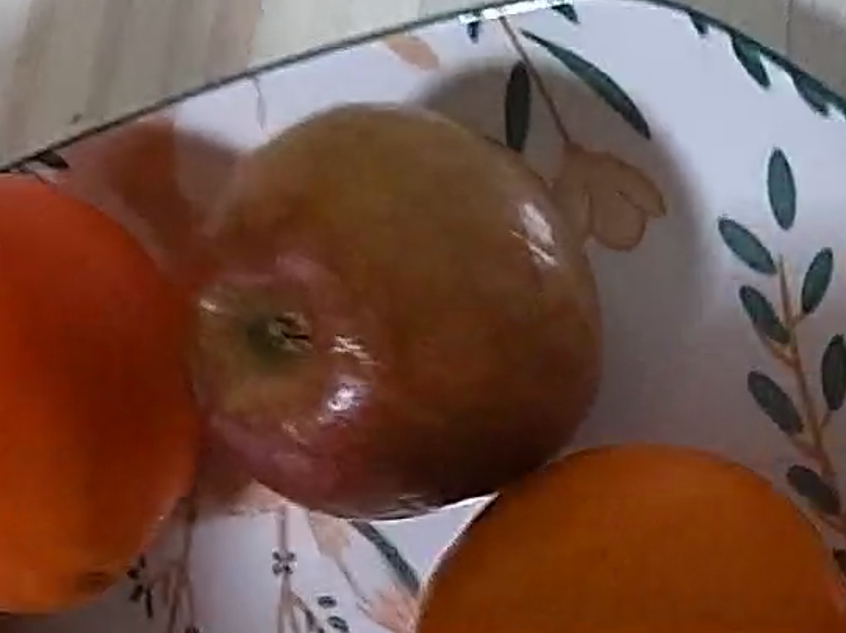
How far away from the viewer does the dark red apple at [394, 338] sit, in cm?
12.1 centimetres
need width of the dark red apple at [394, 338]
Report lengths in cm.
5.7 centimetres
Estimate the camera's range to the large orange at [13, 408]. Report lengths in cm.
14.2 centimetres
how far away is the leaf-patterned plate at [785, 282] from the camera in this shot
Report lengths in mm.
152 millimetres
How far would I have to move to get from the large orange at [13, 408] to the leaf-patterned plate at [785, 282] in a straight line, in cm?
12.8 centimetres
